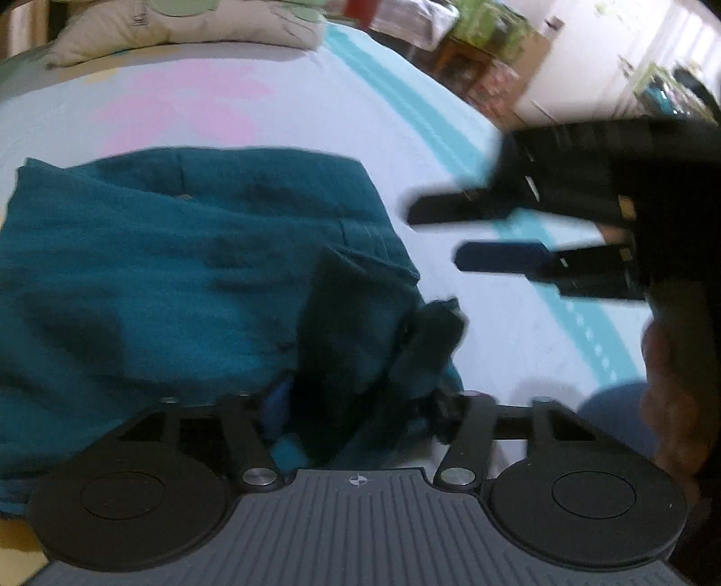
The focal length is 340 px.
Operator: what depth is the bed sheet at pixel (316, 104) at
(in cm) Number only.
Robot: 35.7
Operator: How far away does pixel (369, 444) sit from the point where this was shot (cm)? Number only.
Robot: 11.8
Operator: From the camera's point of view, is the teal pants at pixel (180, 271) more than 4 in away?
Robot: Yes.
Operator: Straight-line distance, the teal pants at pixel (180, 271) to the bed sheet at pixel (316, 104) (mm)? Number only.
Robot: 309
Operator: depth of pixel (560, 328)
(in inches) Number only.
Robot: 10.0
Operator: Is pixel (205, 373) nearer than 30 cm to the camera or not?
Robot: Yes.
